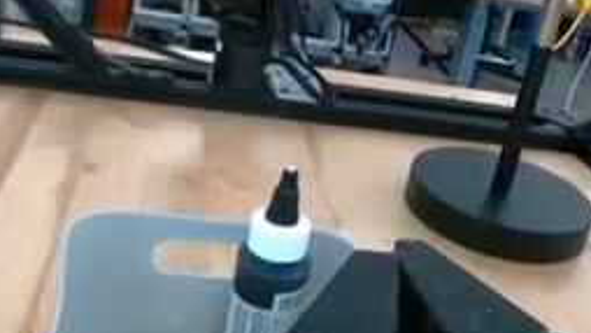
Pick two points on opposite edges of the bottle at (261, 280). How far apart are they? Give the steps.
Real size ≈ 3.3 cm
Opposite edges: (233, 276), (306, 288)
Size in pixels = √((306 - 233)² + (288 - 276)²) = 74 px
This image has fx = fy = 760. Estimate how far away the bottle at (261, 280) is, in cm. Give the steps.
Distance from the camera = focal length · real size / size in pixels = 760 · 3.3 / 74 = 33.9 cm
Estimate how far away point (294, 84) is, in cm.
74.2
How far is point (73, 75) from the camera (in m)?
0.69
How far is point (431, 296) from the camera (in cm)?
8.5
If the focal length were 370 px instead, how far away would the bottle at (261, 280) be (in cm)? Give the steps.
Distance from the camera = focal length · real size / size in pixels = 370 · 3.3 / 74 = 16.5 cm
